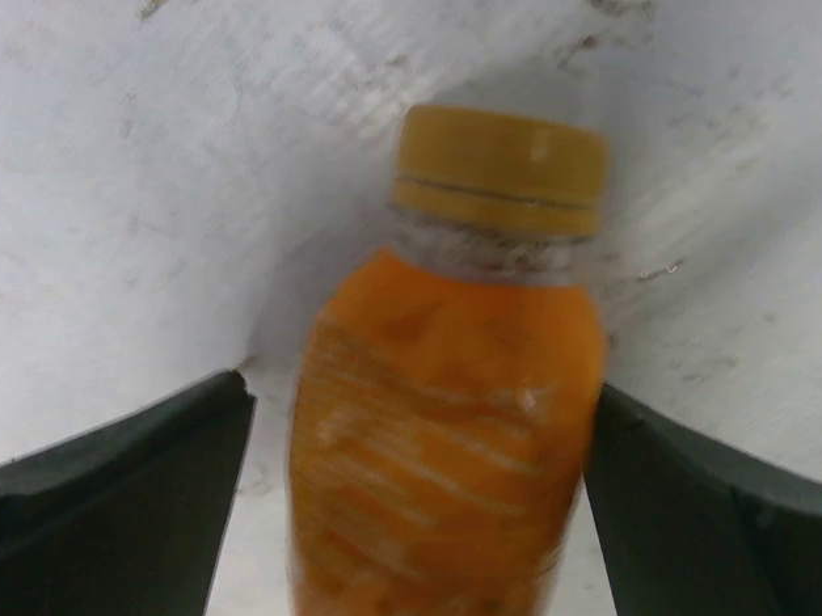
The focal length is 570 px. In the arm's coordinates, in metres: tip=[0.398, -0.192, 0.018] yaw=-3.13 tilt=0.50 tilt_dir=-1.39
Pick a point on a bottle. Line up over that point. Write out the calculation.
Bottle: at (449, 392)
Where the gripper would land: (408, 385)
Gap right in the picture ≈ 0.013 m
Gap up in the picture ≈ 0.021 m
Picture right, in the arm's axes = (cos(yaw), sin(yaw)) = (cos(-3.13), sin(-3.13)) = (-1.000, -0.012)
Picture up, in the arm's axes = (-sin(yaw), cos(yaw)) = (0.012, -1.000)
Move = gap right × picture right + gap up × picture up = 0.013 × (-1.000, -0.012) + 0.021 × (0.012, -1.000) = (-0.013, -0.021) m
Goal = tip + move = (0.398, -0.192) + (-0.013, -0.021) = (0.385, -0.213) m
Length of the move = √((-0.013)² + (-0.021)²) = 0.025 m
Lined up before moving (within 0.02 m)? 0.025 ≥ 0.02, so no
